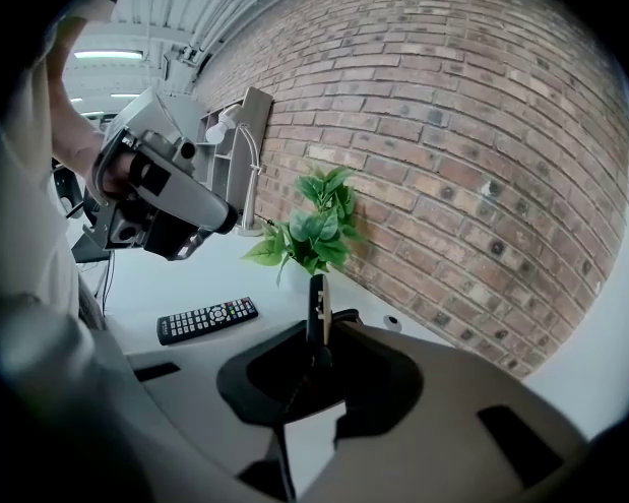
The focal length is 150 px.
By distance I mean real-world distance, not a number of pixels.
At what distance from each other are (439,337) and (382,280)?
0.820ft

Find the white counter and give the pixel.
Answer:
(176,285)

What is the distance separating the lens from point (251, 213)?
0.571 metres

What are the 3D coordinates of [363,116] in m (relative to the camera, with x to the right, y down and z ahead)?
(0.138, -0.393, 0.347)

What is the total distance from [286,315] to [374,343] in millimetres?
274

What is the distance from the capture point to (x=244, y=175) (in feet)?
2.157

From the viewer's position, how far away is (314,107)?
431 millimetres

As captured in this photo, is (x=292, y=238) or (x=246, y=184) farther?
(x=246, y=184)

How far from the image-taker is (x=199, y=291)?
0.296 m

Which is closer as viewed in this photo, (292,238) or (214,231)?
(214,231)

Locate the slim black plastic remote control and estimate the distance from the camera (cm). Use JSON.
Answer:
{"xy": [208, 321], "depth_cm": 22.9}

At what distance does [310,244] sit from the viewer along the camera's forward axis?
0.332 meters

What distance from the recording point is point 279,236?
0.305 metres

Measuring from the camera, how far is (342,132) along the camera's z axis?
399 mm

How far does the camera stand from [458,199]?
26.3 centimetres

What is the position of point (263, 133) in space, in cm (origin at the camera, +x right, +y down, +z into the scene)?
(-24.7, -55.8, 60.8)

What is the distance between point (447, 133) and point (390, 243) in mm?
320

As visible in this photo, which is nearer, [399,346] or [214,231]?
[399,346]

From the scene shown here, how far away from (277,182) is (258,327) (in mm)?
570
